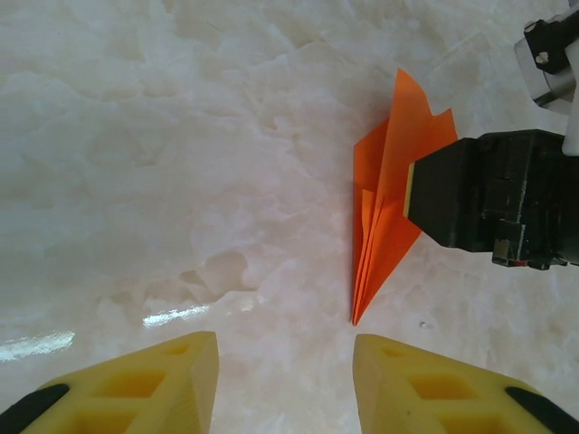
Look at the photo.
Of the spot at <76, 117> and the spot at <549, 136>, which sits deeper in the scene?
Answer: spot at <76, 117>
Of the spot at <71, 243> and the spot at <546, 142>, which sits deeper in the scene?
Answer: spot at <71, 243>
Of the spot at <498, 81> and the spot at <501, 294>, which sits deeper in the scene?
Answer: spot at <498, 81>
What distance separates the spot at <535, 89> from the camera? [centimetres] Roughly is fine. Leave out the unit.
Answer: 18
